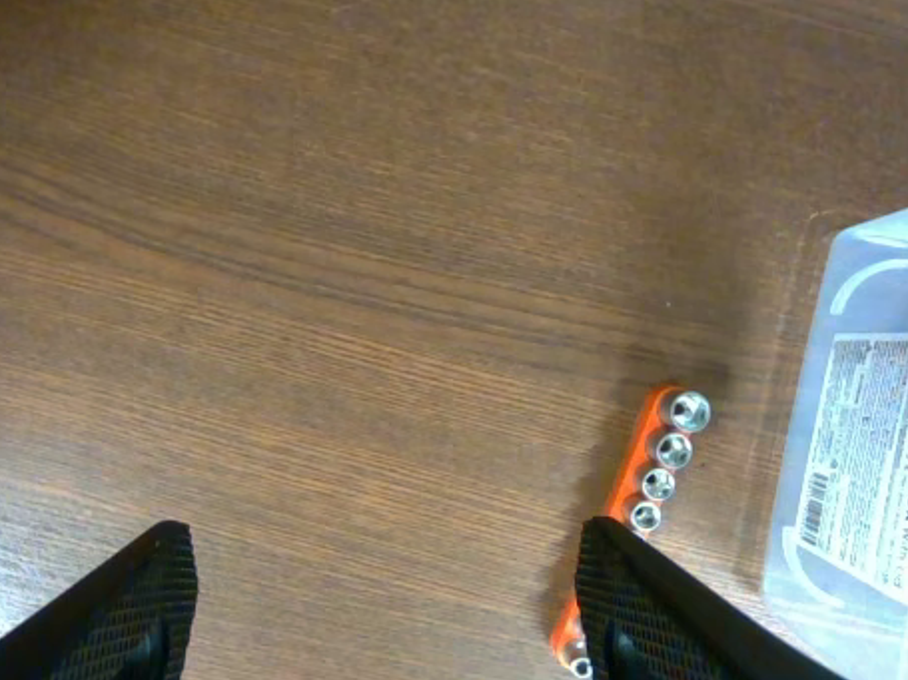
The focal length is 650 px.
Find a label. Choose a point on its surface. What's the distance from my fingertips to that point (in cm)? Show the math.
Where the fingertips would meet: at (384, 554), depth ≈ 9.5 cm
Label: at (875, 459), depth ≈ 22.9 cm
Forward = object depth − fingertip depth = 22.9 − 9.5 = 13.4 cm
Right of the fingertips ≈ 17.4 cm
Down from the fingertips ≈ 1.4 cm
Total distance = √(forward² + right² + down²) = √(13.4² + 17.4² + 1.4²) = 22.0 cm
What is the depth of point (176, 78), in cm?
27.3
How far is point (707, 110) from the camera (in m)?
0.271
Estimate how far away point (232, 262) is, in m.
0.271
